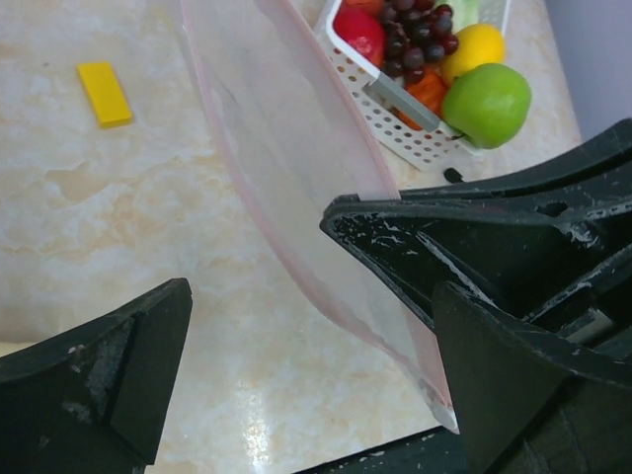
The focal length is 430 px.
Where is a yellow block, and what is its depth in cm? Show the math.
Pixel: (99, 79)
Endpoints: (93, 63), (118, 125)
Apparent span = sqrt((118 - 93)^2 + (125 - 63)^2) = 67 px
Actual span: about 5.4 cm
Distance from the camera = focal length * actual span / apparent span = 430 * 5.4 / 67 = 34.7 cm
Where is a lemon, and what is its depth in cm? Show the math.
Pixel: (480, 51)
Endpoints: (440, 63), (502, 36)
Apparent span = sqrt((502 - 440)^2 + (63 - 36)^2) = 68 px
Actual span: about 6.9 cm
Distance from the camera = focal length * actual span / apparent span = 430 * 6.9 / 68 = 43.6 cm
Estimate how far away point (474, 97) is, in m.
0.39
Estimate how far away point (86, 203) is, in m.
0.32
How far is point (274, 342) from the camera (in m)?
0.37
